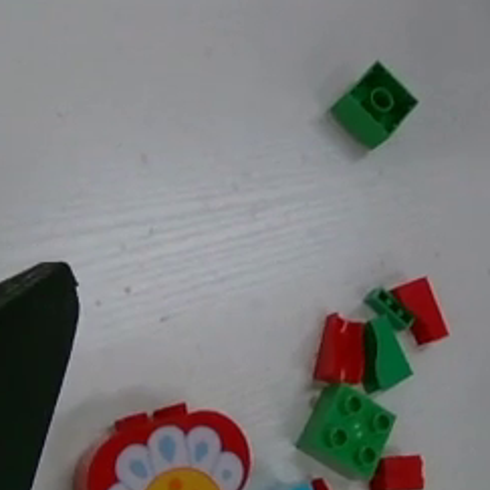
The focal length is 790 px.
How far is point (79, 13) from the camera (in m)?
0.37
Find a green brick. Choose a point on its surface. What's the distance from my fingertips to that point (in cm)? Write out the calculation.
Where the fingertips would meet: at (303, 279), depth: about 14.9 cm
Green brick: at (349, 428), depth: about 34.7 cm
Ahead = object depth - fingertip depth = 34.7 - 14.9 = 19.8 cm
Right of the fingertips: about 1.3 cm
Down from the fingertips: about 8.7 cm
Total distance = sqrt(ahead^2 + right^2 + down^2) = sqrt(19.8^2 + 1.3^2 + 8.7^2) = 21.7 cm
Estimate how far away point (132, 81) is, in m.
0.37
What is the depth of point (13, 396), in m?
0.12
